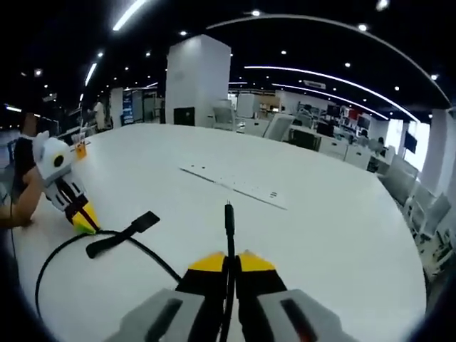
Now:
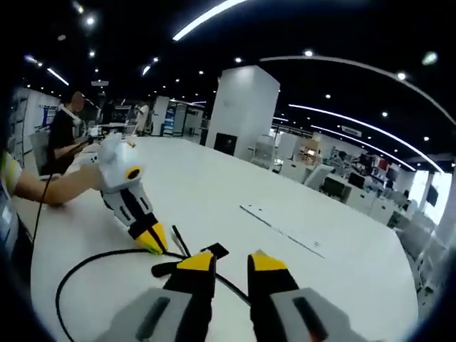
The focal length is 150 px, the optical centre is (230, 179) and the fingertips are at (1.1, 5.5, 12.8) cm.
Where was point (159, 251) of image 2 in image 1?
[93, 231]
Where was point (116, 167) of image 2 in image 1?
[45, 159]
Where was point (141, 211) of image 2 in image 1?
[73, 195]
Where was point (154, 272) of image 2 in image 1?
[88, 253]
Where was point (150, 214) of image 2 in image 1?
[81, 195]
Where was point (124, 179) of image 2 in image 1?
[53, 169]
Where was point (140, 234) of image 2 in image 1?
[73, 216]
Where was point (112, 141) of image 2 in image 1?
[41, 137]
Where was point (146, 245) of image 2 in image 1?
[80, 227]
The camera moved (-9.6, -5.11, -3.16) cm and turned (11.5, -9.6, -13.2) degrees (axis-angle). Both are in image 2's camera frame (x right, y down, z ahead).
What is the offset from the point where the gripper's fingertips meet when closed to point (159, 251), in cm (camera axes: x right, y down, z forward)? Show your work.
In image 1: (93, 231)
Lens distortion: too large to triangulate
Depth: about 20.7 cm
Right of the camera: about -11.6 cm
Down from the camera: about 11.9 cm
From the fingertips = (right, down, depth) - fingertips = (-11.6, 11.9, 20.7) - (1.1, 5.5, 12.8) = (-12.7, 6.4, 7.9) cm
Between the fingers? no
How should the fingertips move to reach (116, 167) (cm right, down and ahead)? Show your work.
In image 1: (45, 159)
Lens distortion: too large to triangulate
Depth: about 17.1 cm
Right of the camera: about -16.5 cm
Down from the camera: about -1.9 cm
From the fingertips = (right, down, depth) - fingertips = (-16.5, -1.9, 17.1) - (1.1, 5.5, 12.8) = (-17.6, -7.4, 4.3) cm
Between the fingers? no
